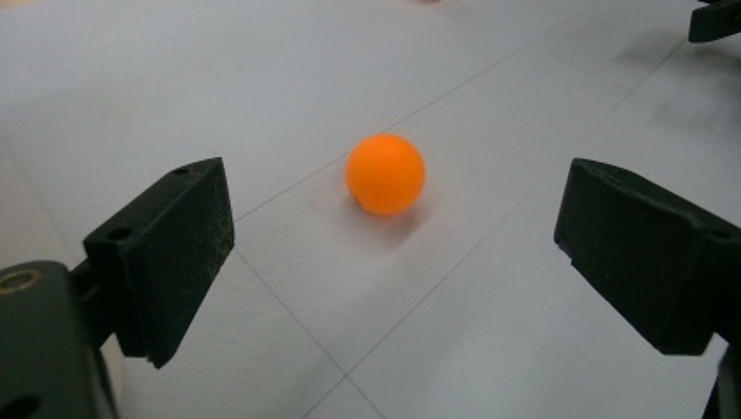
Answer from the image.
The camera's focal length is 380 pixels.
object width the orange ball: 37 millimeters
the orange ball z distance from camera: 174 millimeters
